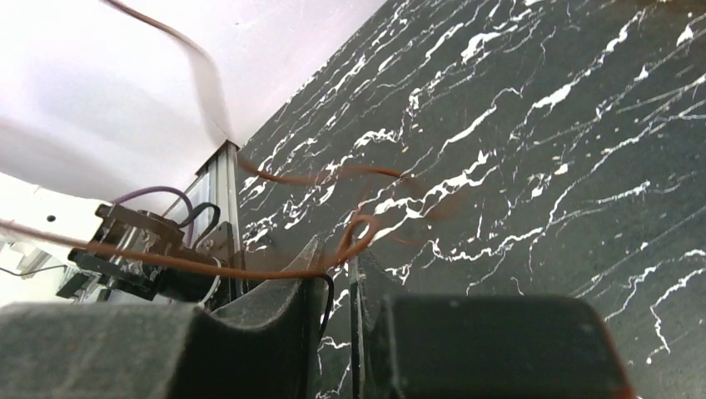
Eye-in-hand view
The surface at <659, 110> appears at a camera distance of 9 inches.
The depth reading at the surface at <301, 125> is 21 inches.
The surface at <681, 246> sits 7 inches from the camera.
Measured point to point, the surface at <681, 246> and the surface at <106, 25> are 27 inches apart.
